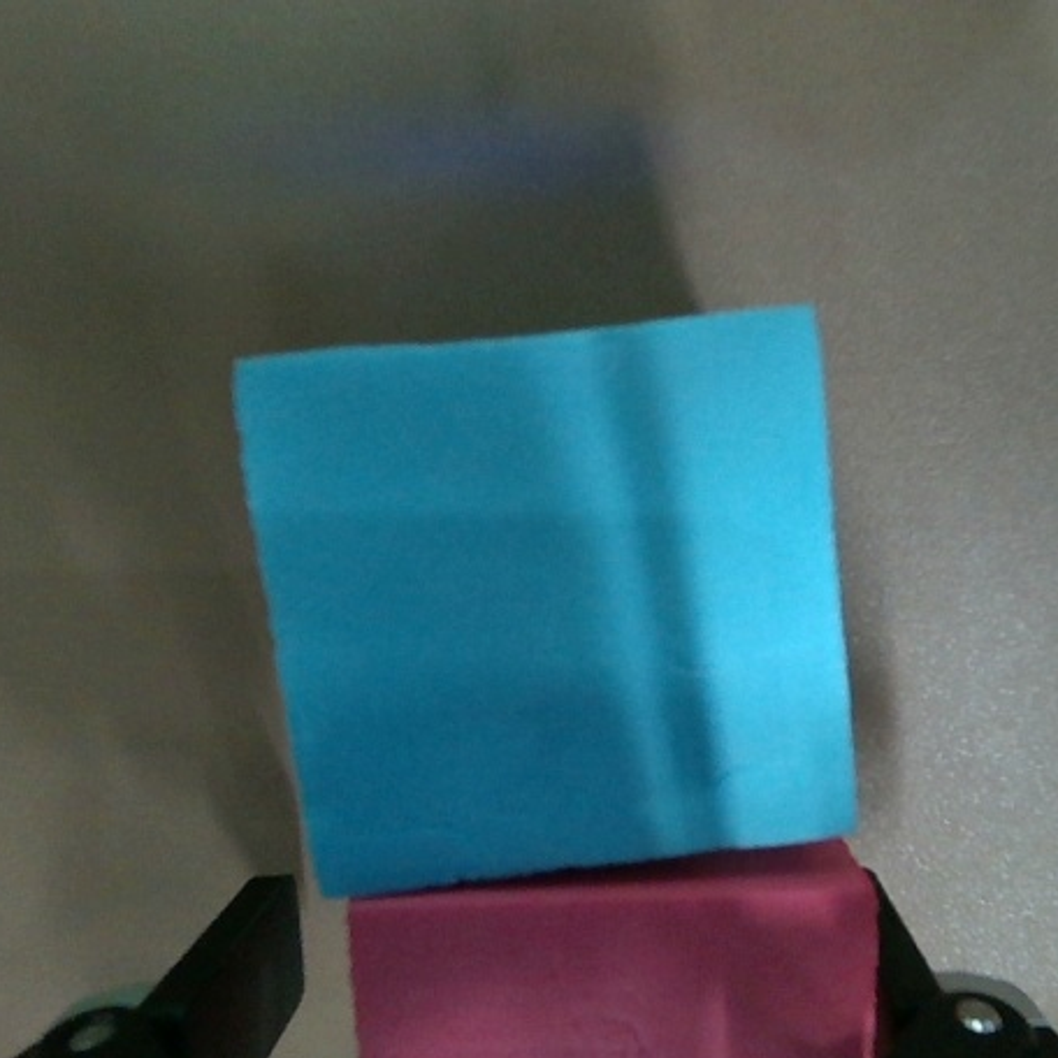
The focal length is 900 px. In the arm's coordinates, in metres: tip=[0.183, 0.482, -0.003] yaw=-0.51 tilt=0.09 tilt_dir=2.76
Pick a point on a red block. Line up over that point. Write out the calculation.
Red block: at (618, 987)
Spot straight below the gripper: (567, 883)
Error right in the image: about 0.015 m
Error up in the image: about 0.019 m (measured in the arm's xy plane; from this camera angle, the point appears below the landing spot)
Image right, in the arm's axes = (cos(yaw), sin(yaw)) = (cos(-0.51), sin(-0.51)) = (0.873, -0.488)
Image up, in the arm's axes = (-sin(yaw), cos(yaw)) = (0.488, 0.873)
Move = error right * image right + error up * image up = 0.015 * (0.873, -0.488) + 0.019 * (0.488, 0.873) = (0.022, 0.009) m
New position = tip + move = (0.183, 0.482) + (0.022, 0.009) = (0.205, 0.491) m
Length of the move = sqrt(0.022^2 + 0.009^2) = 0.024 m
Lined up already (within 0.02 m)? 0.024 >= 0.02, so no
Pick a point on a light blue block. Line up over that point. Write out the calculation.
Light blue block: at (551, 616)
Spot straight below the gripper: (567, 883)
Error right in the image: about 0.009 m
Error up in the image: about 0.062 m
Image right, in the arm's axes = (cos(yaw), sin(yaw)) = (cos(-0.51), sin(-0.51)) = (0.873, -0.488)
Image up, in the arm's axes = (-sin(yaw), cos(yaw)) = (0.488, 0.873)
Move = error right * image right + error up * image up = 0.009 * (0.873, -0.488) + 0.062 * (0.488, 0.873) = (0.038, 0.050) m
New position = tip + move = (0.183, 0.482) + (0.038, 0.050) = (0.221, 0.532) m
Length of the move = sqrt(0.038^2 + 0.050^2) = 0.063 m
Lined up already (within 0.02 m)? 0.063 >= 0.02, so no
